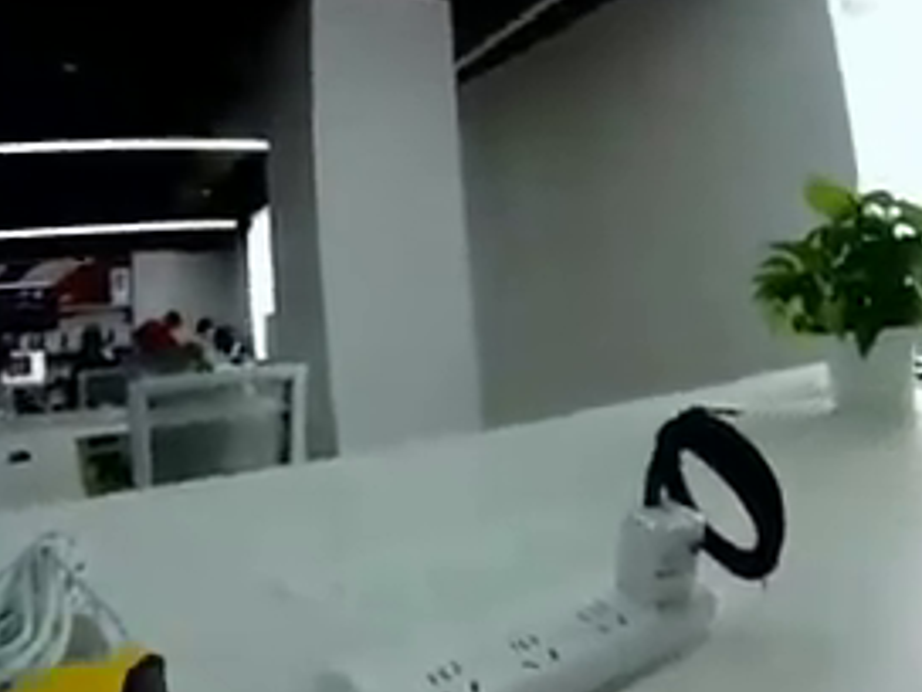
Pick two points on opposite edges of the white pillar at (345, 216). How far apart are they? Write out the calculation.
True size ≈ 87.9 cm
Edges: (272, 222), (465, 207)
Size in pixels = sqrt((465 - 272)^2 + (222 - 207)^2) = 194 px
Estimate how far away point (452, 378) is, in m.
3.114
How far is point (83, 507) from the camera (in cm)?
76.3
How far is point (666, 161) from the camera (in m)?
3.008
